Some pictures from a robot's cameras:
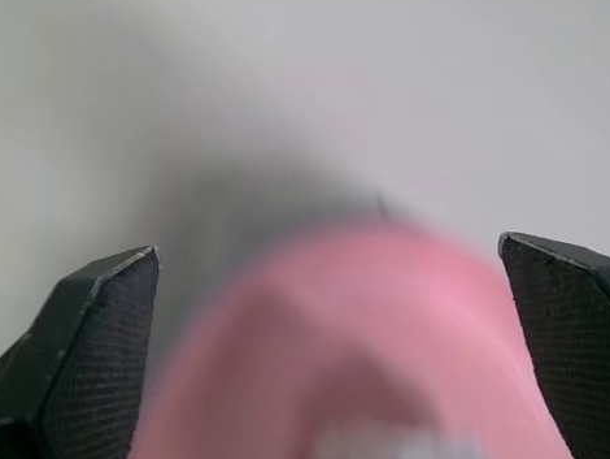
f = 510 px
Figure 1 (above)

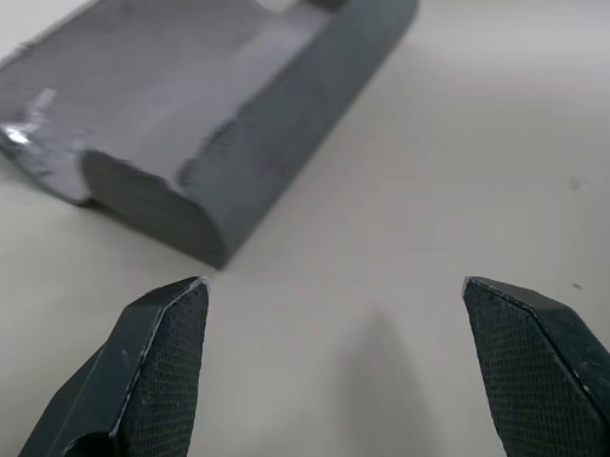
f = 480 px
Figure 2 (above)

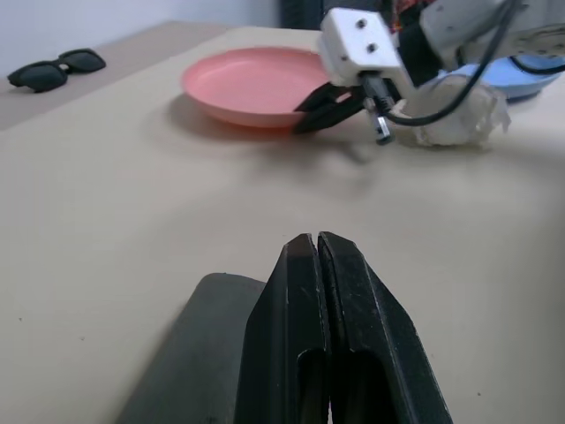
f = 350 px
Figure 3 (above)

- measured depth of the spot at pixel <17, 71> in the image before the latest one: 18 cm
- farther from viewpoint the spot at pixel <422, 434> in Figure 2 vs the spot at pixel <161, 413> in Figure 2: the spot at pixel <422, 434> in Figure 2
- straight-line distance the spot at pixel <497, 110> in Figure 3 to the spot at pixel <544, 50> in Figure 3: 5 cm
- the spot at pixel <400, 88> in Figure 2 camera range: 20 cm
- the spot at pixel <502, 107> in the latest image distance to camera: 29 cm
